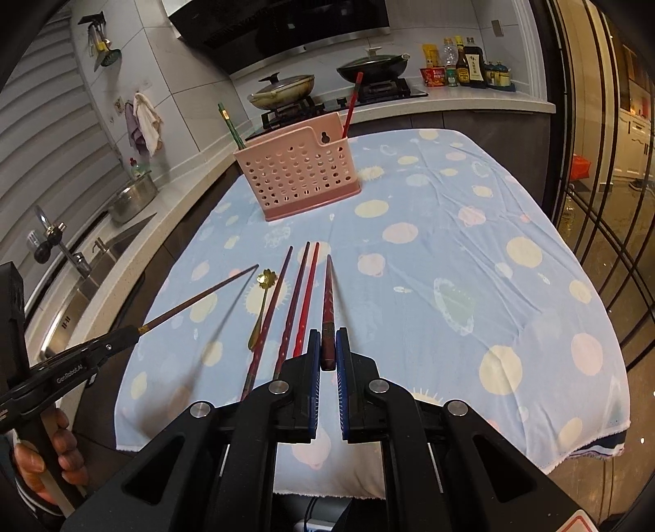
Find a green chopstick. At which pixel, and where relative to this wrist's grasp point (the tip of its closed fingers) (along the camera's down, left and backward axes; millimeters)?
[231, 127], offset (-304, 179, -249)

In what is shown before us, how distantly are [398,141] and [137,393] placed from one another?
29.43 inches

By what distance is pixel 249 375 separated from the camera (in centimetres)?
24.3

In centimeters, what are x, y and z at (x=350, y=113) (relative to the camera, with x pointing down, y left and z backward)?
(-26.2, -3.4, -35.1)

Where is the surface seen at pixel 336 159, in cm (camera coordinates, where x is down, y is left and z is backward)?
(-19.2, -1.2, -39.3)

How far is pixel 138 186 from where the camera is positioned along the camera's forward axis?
29.76 inches

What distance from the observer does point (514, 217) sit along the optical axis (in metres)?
0.289

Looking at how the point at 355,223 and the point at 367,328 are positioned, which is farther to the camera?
the point at 355,223

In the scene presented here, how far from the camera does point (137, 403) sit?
249 millimetres

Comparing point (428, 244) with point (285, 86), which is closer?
point (428, 244)

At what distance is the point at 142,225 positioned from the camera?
0.613 m

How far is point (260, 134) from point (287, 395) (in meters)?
1.074

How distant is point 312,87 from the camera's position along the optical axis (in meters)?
0.929

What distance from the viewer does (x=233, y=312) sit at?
12.60 inches

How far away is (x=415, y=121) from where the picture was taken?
28.82 inches

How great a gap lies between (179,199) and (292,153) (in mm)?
451

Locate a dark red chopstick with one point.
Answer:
(328,294)

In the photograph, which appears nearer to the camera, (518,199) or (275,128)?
(518,199)

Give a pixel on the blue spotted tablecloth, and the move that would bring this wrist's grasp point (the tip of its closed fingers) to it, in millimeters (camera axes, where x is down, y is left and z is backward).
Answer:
[450,253], offset (-62, -145, -153)

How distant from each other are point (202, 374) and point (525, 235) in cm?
44.9
